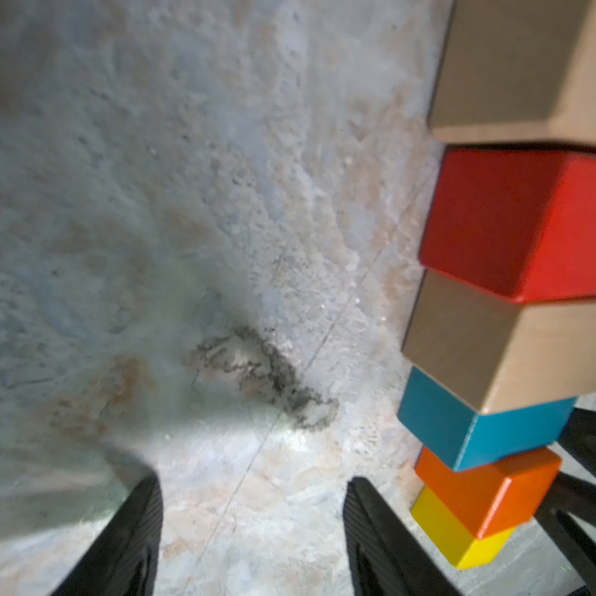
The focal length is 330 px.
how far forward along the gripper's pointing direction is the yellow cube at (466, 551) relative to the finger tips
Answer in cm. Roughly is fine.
1
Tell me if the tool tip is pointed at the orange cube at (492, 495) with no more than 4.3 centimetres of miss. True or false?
false
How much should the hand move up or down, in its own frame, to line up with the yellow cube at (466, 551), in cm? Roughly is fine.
down by 5
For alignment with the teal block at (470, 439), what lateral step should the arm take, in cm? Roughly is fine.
right by 6
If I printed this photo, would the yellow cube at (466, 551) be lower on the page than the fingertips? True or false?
true
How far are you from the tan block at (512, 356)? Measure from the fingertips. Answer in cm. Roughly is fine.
8
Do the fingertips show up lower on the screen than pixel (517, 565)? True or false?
false
